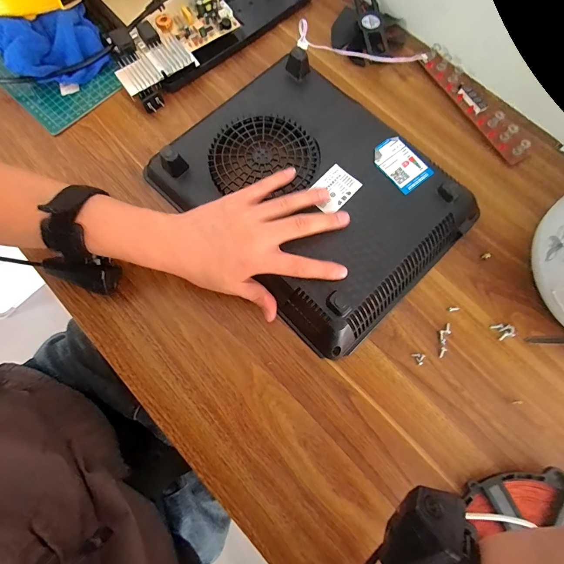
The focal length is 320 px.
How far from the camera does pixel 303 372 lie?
34.3cm

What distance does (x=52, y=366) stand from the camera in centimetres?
42.8

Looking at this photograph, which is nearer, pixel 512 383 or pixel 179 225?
pixel 179 225

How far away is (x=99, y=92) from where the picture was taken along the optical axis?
0.436 metres

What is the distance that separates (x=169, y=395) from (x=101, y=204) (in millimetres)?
203

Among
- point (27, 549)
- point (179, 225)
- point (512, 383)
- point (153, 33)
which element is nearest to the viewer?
point (27, 549)

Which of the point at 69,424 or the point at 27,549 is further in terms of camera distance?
the point at 69,424

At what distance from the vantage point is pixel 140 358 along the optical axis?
34.5 cm

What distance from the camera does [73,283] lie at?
1.165ft

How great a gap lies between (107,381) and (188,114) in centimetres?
37.0

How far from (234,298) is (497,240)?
0.329 metres

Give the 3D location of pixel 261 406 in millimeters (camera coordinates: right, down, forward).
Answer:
(-22, 131, 332)

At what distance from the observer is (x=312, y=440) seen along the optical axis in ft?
1.067

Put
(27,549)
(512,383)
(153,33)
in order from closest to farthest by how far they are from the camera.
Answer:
(27,549)
(512,383)
(153,33)

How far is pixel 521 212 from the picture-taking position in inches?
15.81

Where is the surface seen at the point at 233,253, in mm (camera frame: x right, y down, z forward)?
(-47, -27, 305)

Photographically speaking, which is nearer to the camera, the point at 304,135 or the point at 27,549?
the point at 27,549

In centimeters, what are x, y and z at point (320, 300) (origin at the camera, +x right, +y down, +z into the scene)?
(3.8, 1.8, 31.9)

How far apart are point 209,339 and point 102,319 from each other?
0.125 metres

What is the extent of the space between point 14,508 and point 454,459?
1.219ft

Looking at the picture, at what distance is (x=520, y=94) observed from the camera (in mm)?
622

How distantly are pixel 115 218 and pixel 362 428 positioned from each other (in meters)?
0.322

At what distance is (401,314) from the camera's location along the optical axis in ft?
1.177
